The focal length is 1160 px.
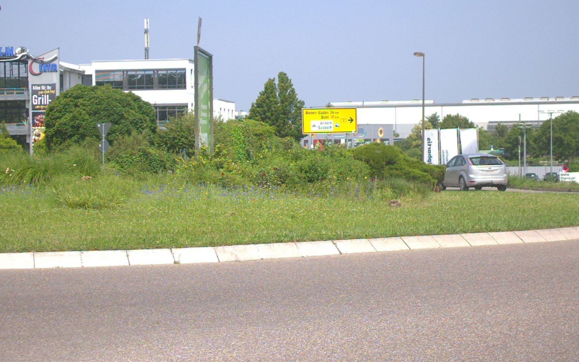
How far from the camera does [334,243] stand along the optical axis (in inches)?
543

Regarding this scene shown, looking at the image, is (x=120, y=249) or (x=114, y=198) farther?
(x=114, y=198)

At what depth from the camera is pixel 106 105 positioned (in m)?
60.6

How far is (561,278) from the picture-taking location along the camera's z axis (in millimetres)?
11683

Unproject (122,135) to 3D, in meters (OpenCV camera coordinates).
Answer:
(-8.76, -2.38, 60.54)

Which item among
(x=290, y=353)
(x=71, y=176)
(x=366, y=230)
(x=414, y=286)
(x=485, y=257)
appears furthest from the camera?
(x=71, y=176)

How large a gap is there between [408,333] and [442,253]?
17.6 feet

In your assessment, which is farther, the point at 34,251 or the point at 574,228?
the point at 574,228

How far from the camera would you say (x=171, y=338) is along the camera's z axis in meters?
8.52

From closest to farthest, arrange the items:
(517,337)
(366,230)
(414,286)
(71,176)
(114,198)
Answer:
(517,337) → (414,286) → (366,230) → (114,198) → (71,176)

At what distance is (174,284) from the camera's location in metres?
11.2

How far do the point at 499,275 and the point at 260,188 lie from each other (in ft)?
26.1

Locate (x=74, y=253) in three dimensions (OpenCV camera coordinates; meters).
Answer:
(-2.38, 0.80, 12.75)

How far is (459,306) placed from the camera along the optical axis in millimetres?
9918

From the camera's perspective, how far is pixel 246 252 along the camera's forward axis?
1332 cm

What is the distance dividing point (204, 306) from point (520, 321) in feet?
8.66

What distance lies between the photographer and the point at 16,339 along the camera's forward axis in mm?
8548

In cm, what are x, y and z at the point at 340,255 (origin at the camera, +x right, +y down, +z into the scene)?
(61, 87, 1370)

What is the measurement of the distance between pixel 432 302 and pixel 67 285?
3.56 meters

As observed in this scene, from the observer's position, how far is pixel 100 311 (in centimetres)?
962

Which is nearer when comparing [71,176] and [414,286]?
[414,286]

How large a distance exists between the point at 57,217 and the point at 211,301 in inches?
261

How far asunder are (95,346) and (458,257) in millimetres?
6367
